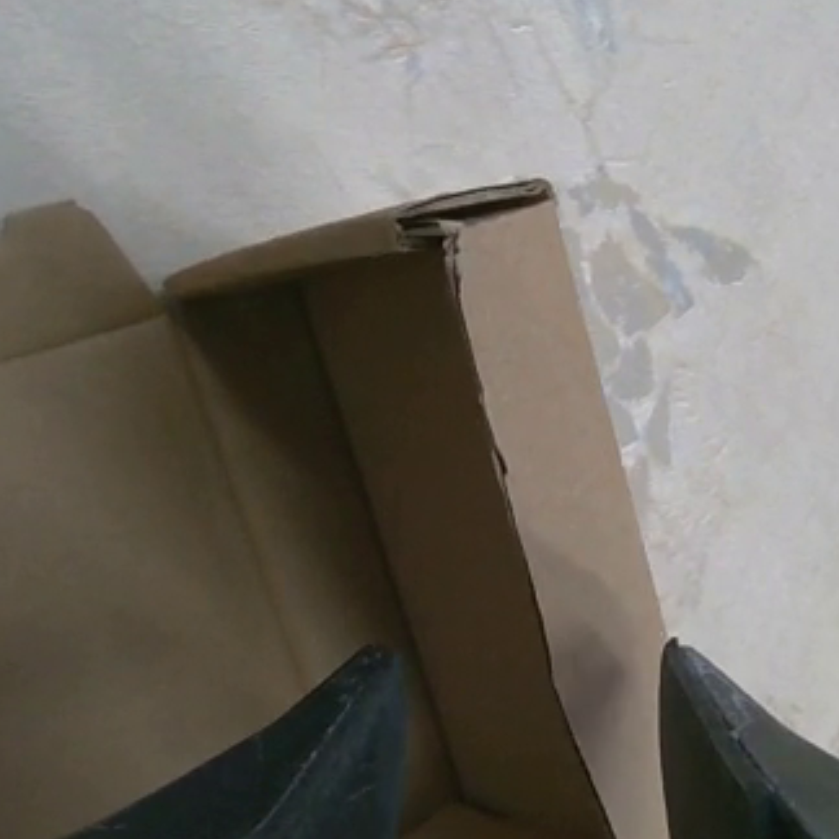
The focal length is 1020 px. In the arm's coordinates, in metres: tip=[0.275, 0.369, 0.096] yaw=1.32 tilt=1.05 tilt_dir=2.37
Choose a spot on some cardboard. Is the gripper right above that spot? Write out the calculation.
Cardboard: at (37, 529)
Going straight down, the gripper lands at: (528, 666)
Offset right in the image ≈ -0.046 m
Offset up in the image ≈ 0.020 m
Image right, in the arm's axes = (cos(yaw), sin(yaw)) = (cos(1.32), sin(1.32)) = (0.248, 0.969)
Image up, in the arm's axes = (-sin(yaw), cos(yaw)) = (-0.969, 0.248)
Move = offset right × image right + offset up × image up = -0.046 × (0.248, 0.969) + 0.020 × (-0.969, 0.248) = (-0.031, -0.040) m
Target = tip + move = (0.275, 0.369) + (-0.031, -0.040) = (0.244, 0.329) m
Length of the move = √((-0.031)² + (-0.040)²) = 0.051 m
Lined up (within 0.02 m)? 0.051 ≥ 0.02, so no
